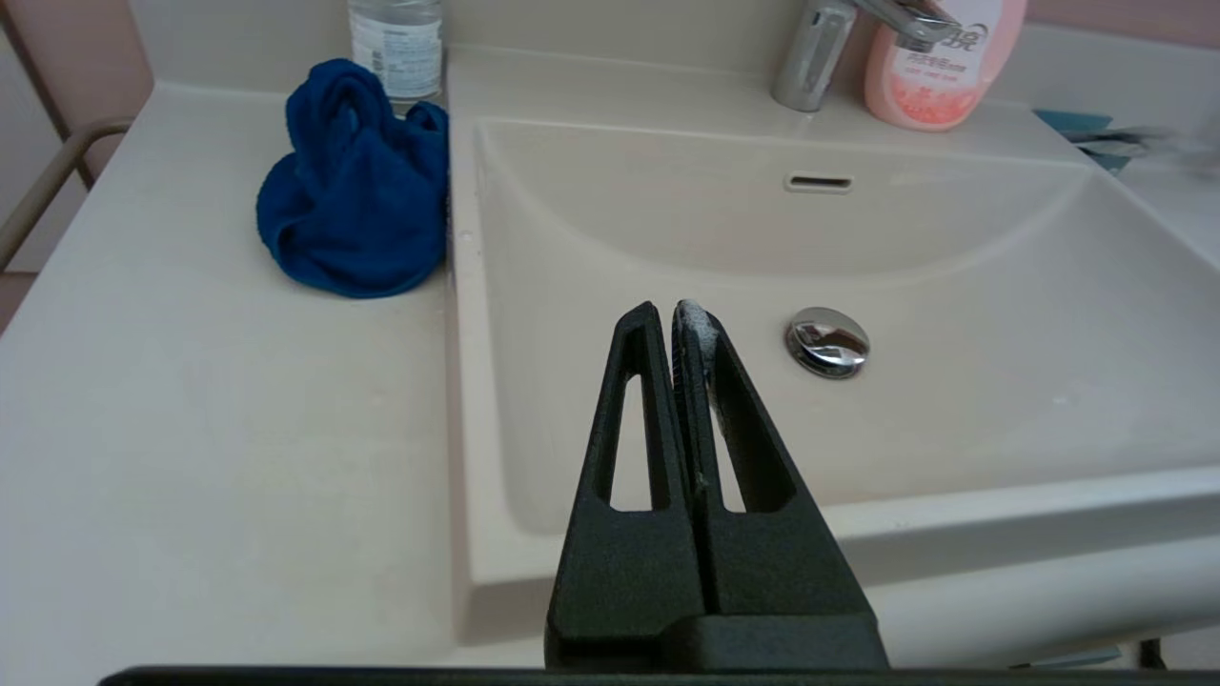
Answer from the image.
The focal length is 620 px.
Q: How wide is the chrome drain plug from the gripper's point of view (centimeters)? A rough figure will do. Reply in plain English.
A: About 7 centimetres.
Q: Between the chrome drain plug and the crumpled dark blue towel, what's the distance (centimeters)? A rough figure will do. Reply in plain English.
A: About 36 centimetres apart.
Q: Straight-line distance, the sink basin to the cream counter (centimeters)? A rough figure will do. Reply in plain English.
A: Just about 56 centimetres.
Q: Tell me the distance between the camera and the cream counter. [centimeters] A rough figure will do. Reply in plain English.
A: About 31 centimetres from the camera.
